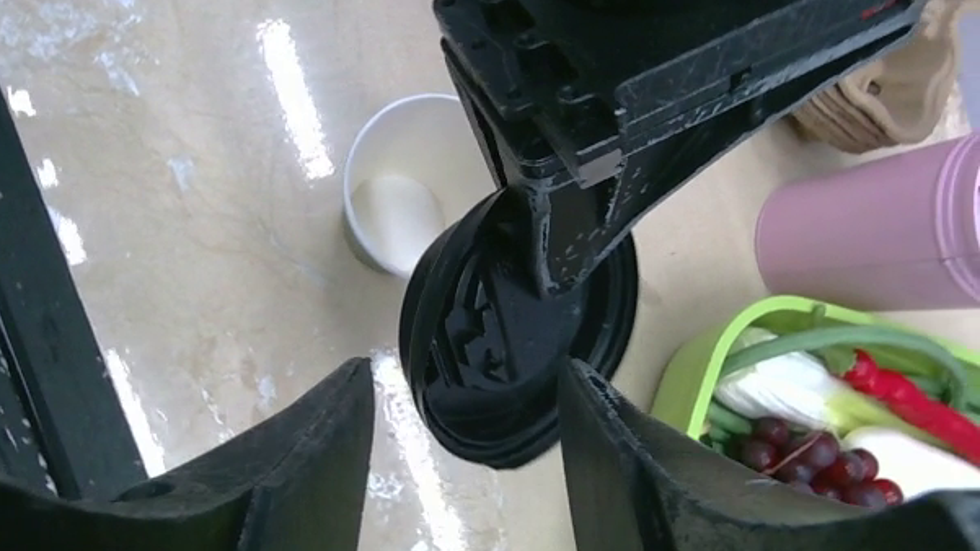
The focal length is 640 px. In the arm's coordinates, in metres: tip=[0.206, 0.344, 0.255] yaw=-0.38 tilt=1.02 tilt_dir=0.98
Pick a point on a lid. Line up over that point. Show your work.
Lid: at (485, 348)
Spot straight below the gripper: (416, 368)
Offset right in the image: about 0.025 m
Offset up in the image: about 0.007 m
Image right, in the arm's axes = (cos(yaw), sin(yaw)) = (cos(-0.38), sin(-0.38)) = (0.929, -0.371)
Image up, in the arm's axes = (-sin(yaw), cos(yaw)) = (0.371, 0.929)
Move = offset right * image right + offset up * image up = 0.025 * (0.929, -0.371) + 0.007 * (0.371, 0.929) = (0.026, -0.003) m
New position = tip + move = (0.206, 0.344) + (0.026, -0.003) = (0.232, 0.341) m
Length of the move = sqrt(0.026^2 + (-0.003)^2) = 0.026 m
Lined up already (within 0.02 m)? 0.026 >= 0.02, so no
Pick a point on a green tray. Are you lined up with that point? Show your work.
Green tray: at (692, 374)
Spot straight below the gripper: (416, 368)
Offset right in the image: about 0.206 m
Offset up in the image: about -0.005 m
Image right, in the arm's axes = (cos(yaw), sin(yaw)) = (cos(-0.38), sin(-0.38)) = (0.929, -0.371)
Image up, in the arm's axes = (-sin(yaw), cos(yaw)) = (0.371, 0.929)
Move = offset right * image right + offset up * image up = 0.206 * (0.929, -0.371) + (-0.005) * (0.371, 0.929) = (0.190, -0.081) m
New position = tip + move = (0.206, 0.344) + (0.190, -0.081) = (0.396, 0.263) m
Length of the move = sqrt(0.190^2 + (-0.081)^2) = 0.207 m
Lined up (within 0.02 m)? 0.207 >= 0.02, so no
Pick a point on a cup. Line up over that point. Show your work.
Cup: at (876, 235)
Spot straight below the gripper: (416, 368)
Offset right in the image: about 0.310 m
Offset up in the image: about 0.079 m
Image right, in the arm's axes = (cos(yaw), sin(yaw)) = (cos(-0.38), sin(-0.38)) = (0.929, -0.371)
Image up, in the arm's axes = (-sin(yaw), cos(yaw)) = (0.371, 0.929)
Move = offset right * image right + offset up * image up = 0.310 * (0.929, -0.371) + 0.079 * (0.371, 0.929) = (0.317, -0.042) m
New position = tip + move = (0.206, 0.344) + (0.317, -0.042) = (0.523, 0.302) m
Length of the move = sqrt(0.317^2 + (-0.042)^2) = 0.320 m
Lined up already (within 0.02 m)? 0.320 >= 0.02, so no
